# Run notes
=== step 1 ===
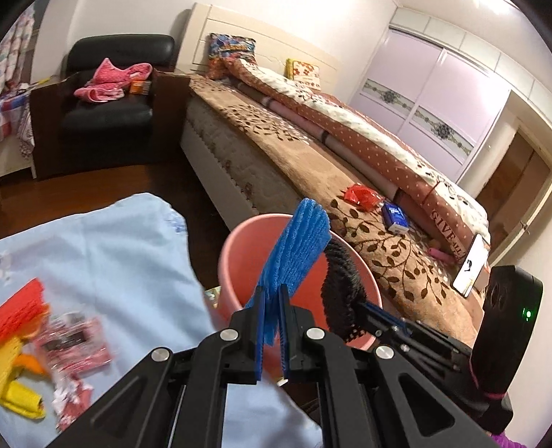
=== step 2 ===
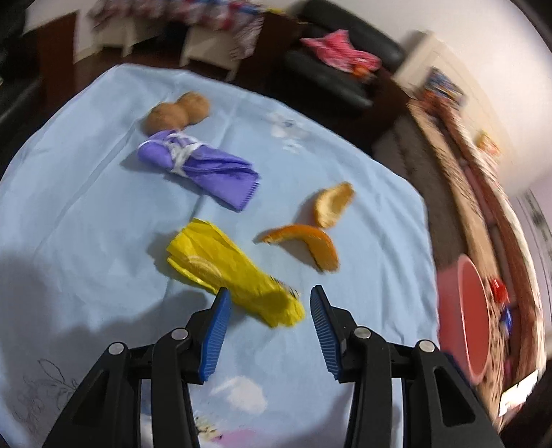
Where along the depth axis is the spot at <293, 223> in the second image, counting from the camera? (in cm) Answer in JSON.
{"value_cm": 20.1}
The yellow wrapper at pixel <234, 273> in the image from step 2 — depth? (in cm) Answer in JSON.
{"value_cm": 12.7}
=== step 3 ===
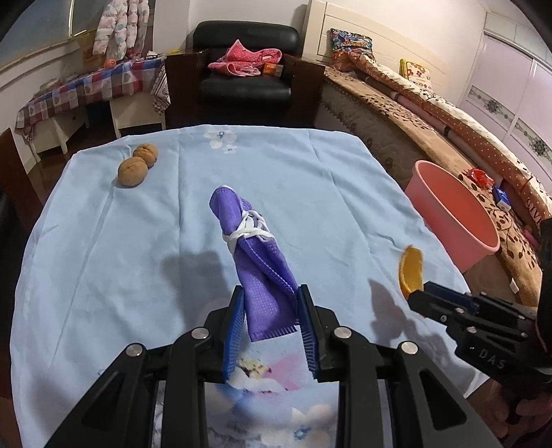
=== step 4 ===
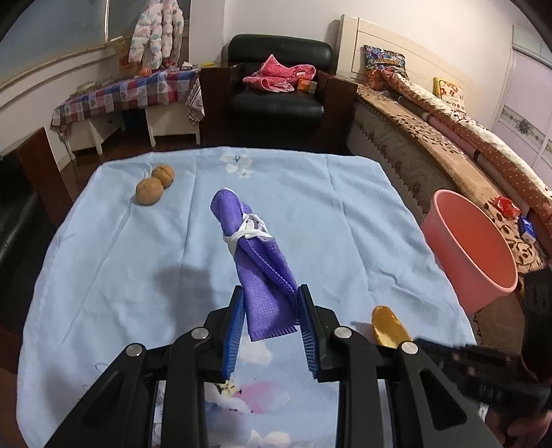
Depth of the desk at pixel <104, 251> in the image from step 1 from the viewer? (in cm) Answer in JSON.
{"value_cm": 21.0}
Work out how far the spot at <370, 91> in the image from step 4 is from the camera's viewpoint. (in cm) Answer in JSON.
{"value_cm": 119.1}
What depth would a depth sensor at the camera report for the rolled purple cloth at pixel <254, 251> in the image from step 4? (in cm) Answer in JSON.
{"value_cm": 12.0}
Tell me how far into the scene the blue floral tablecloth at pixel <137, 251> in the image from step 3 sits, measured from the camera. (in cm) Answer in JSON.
{"value_cm": 17.8}
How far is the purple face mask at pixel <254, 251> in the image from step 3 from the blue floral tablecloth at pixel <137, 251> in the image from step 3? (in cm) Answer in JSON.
{"value_cm": 13.2}
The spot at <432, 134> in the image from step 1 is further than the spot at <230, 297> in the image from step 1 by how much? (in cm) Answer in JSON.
{"value_cm": 174.2}
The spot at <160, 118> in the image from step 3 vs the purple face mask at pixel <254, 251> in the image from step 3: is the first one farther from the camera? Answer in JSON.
{"value": true}
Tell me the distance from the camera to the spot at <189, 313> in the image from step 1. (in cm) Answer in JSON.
{"value_cm": 20.4}
